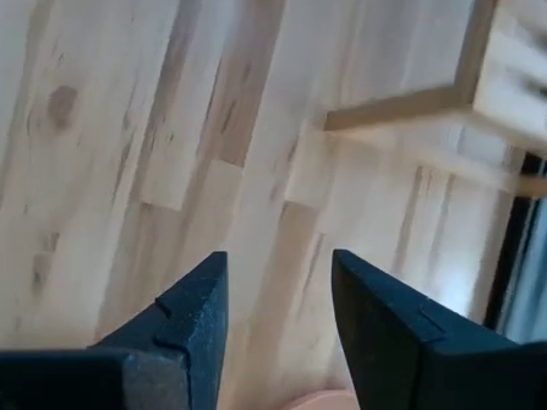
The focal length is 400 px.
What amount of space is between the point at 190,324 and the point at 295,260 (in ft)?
1.037

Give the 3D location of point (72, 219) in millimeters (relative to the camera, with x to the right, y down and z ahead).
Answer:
(-158, 12, 301)

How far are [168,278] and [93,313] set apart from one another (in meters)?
0.066

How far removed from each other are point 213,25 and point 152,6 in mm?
51

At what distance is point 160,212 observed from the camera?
32.6 cm

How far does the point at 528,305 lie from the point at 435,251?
0.148 meters

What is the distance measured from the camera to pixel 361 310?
0.281ft

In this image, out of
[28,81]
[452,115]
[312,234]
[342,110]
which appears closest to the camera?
[452,115]

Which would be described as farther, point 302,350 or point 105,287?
point 302,350

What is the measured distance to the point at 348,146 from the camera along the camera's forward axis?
384 millimetres

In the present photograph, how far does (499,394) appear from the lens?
0.049 metres

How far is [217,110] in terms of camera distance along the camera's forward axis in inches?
13.19

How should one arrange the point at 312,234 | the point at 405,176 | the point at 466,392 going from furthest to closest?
the point at 405,176
the point at 312,234
the point at 466,392

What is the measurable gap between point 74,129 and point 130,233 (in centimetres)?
9.3

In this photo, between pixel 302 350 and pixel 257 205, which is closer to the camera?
pixel 257 205

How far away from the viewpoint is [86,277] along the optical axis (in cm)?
30.9

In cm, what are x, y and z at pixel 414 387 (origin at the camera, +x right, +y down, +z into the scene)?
(2.3, 3.0, 6.7)

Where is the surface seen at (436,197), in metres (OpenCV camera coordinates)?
(0.170, -0.008, 0.429)

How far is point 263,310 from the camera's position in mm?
370

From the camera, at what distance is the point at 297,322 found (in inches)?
15.11

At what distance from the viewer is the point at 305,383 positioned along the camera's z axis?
0.394 meters

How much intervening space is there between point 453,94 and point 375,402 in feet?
0.652

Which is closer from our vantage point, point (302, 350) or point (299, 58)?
point (299, 58)
